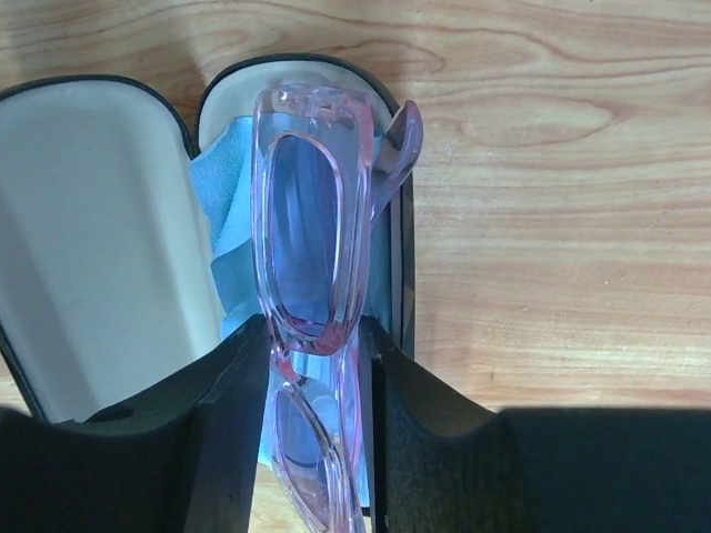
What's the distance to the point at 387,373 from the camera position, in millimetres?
95mm from the camera.
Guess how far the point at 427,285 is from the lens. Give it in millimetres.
Looks like 166mm.
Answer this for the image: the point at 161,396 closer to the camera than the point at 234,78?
yes
